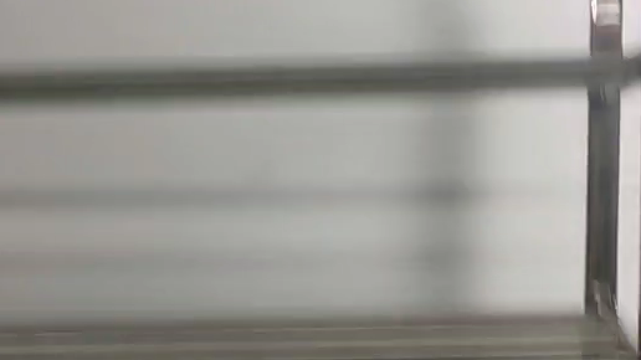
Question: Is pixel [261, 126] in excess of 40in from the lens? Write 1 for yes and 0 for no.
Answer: 0

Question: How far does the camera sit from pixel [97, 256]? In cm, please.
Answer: approx. 45.3cm

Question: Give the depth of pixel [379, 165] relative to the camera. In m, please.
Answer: approx. 0.442m

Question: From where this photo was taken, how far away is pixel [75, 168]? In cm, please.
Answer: approx. 45.4cm

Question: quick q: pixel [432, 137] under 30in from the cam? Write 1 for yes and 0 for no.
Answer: 1

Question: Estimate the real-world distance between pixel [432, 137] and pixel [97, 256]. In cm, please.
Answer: approx. 14.0cm

